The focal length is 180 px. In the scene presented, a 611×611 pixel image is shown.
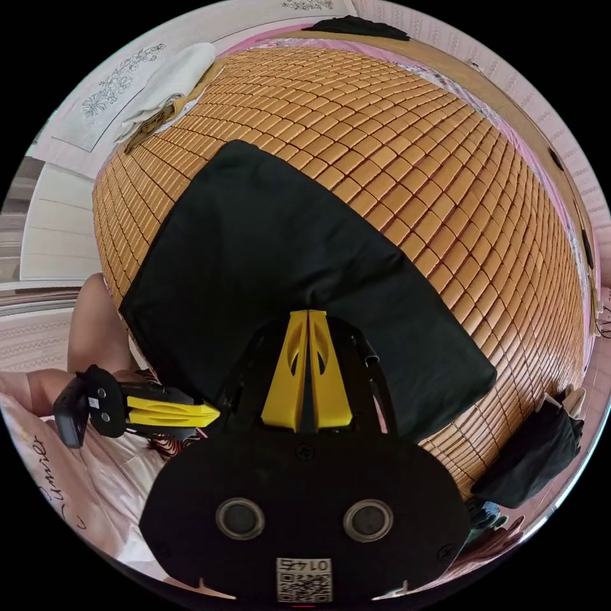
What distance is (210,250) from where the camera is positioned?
0.149 metres

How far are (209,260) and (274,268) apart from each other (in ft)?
0.225

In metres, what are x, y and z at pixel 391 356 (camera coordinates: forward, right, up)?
(0.134, 0.068, -0.036)

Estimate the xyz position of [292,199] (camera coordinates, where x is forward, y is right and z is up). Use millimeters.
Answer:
(134, -12, 95)

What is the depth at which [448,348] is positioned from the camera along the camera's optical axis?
0.126 metres

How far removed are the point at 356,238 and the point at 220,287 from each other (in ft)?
0.400

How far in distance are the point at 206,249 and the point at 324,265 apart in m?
0.113

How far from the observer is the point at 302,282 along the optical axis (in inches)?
5.39

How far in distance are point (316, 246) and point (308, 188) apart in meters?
0.055

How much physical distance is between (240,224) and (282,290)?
0.233 feet

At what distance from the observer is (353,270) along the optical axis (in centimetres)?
13.1

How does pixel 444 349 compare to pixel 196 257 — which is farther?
pixel 196 257

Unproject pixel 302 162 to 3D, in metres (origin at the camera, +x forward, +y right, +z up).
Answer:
(0.150, -0.004, 0.157)

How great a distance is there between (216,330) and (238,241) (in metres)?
0.083

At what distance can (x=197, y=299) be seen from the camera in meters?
0.156

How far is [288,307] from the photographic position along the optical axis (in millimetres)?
141

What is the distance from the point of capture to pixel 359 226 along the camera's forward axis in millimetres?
128

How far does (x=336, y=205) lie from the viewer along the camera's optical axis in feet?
0.424

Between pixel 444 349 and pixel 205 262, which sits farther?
pixel 205 262

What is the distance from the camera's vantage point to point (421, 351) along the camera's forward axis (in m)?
0.130
